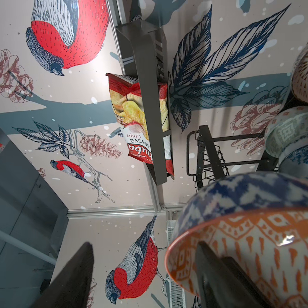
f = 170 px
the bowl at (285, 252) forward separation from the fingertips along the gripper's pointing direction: 2.3 cm.
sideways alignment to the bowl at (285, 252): 11.1 cm right.
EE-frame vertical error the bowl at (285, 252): 3.8 cm down.
